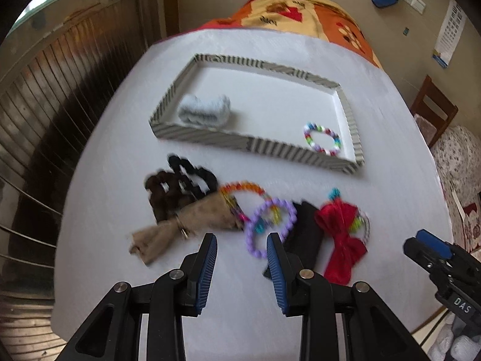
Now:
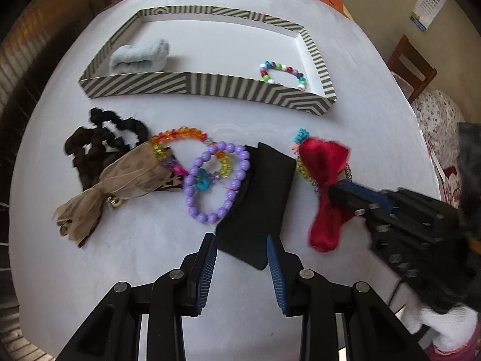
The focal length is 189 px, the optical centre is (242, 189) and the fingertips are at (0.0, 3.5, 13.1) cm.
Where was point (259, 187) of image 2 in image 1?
[301, 236]
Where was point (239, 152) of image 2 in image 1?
[289, 208]
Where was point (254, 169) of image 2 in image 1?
[298, 222]
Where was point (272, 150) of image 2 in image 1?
[311, 207]
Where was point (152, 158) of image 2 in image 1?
[224, 206]
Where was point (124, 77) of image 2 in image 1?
[195, 129]
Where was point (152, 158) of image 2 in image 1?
[223, 206]
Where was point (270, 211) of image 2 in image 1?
[308, 254]
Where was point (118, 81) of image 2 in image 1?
[188, 131]
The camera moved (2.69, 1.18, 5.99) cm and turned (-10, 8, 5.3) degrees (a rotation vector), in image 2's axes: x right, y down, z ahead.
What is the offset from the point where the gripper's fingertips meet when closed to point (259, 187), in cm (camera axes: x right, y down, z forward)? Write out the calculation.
Match in image 1: (301, 236)
Lens distortion: too large to triangulate
Depth by eye ≈ 15.8 cm
Right of the camera = (x - centre x) × depth / focal length = (259 - 242) × 15.8 / 189 = 1.4 cm
Down from the camera = (y - centre y) × depth / focal length = (187 - 189) × 15.8 / 189 = -0.2 cm
From the fingertips = (right, down, depth) - fingertips = (1.4, -0.2, 15.8) - (0.0, 3.5, 13.1) = (1.4, -3.7, 2.7) cm
Would the fingertips close on that exact spot? no
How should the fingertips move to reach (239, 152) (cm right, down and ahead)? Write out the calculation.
Match in image 1: (289, 208)
Lens distortion: small
Corrected for the turn = (289, 208) rotated by (10, -8, -5.3) degrees = (262, 172)
Parallax in x = 262 - 239 = 23 px
Pixels from centre = 262 - 242 = 20 px
Depth = (focal length × move right - pixels from centre × move ahead) / parallax = (189 × 2.69 - 20 × 5.99) / 23 = (508.41 - 119.8) / 23 = 388.61 / 23 = 16.9 cm
Right of the camera = (x - centre x) × depth / focal length = (239 - 242) × 16.9 / 189 = -0.3 cm
Down from the camera = (y - centre y) × depth / focal length = (152 - 189) × 16.9 / 189 = -3.3 cm
From the fingertips = (right, down, depth) - fingertips = (-0.3, -3.3, 16.9) - (0.0, 3.5, 13.1) = (-0.3, -6.8, 3.8) cm
Would the fingertips close on that exact spot? no
